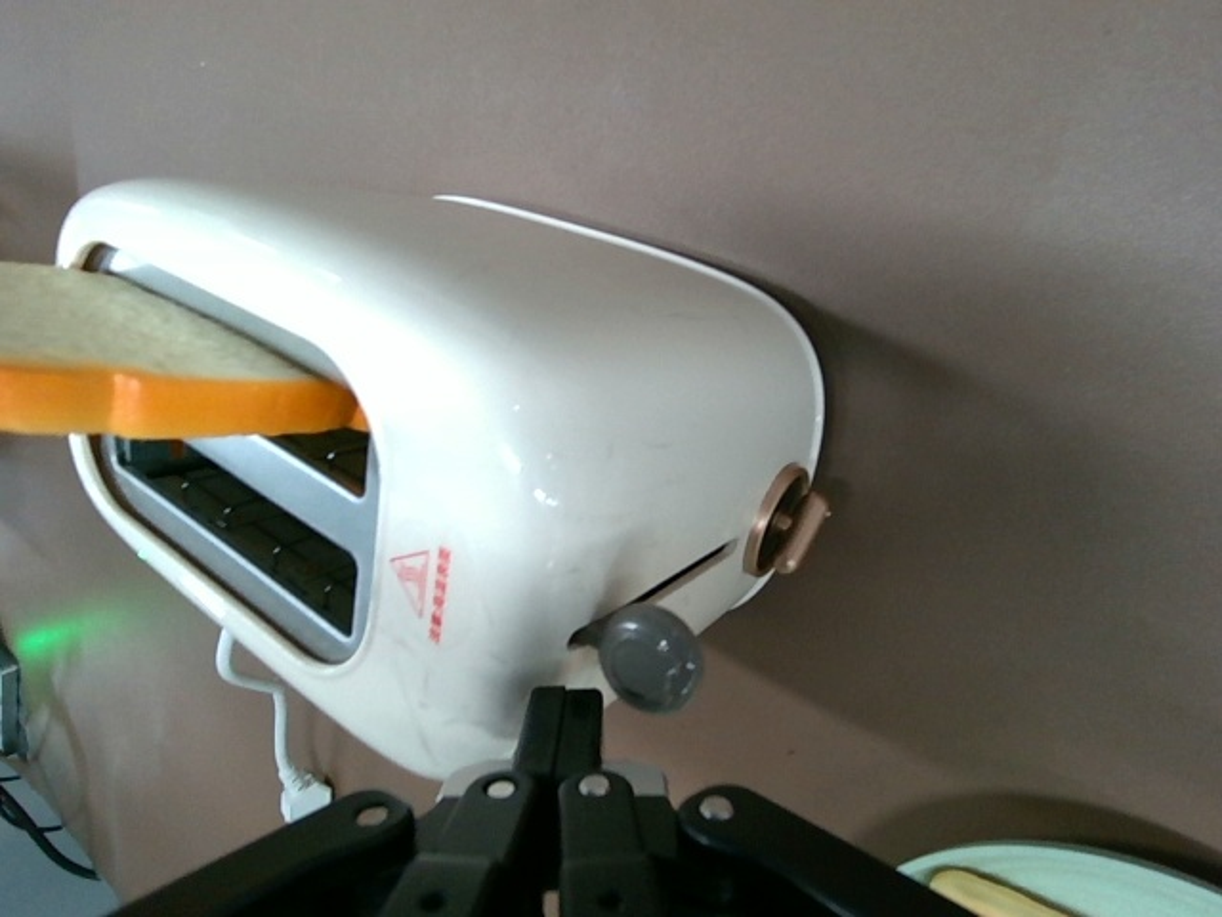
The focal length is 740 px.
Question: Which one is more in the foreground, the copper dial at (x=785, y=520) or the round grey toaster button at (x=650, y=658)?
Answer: The round grey toaster button is closer to the camera.

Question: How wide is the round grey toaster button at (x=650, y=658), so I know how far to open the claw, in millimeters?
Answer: 23 mm

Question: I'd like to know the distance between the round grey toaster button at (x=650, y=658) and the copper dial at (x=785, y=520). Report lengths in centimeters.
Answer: It's about 10 cm.

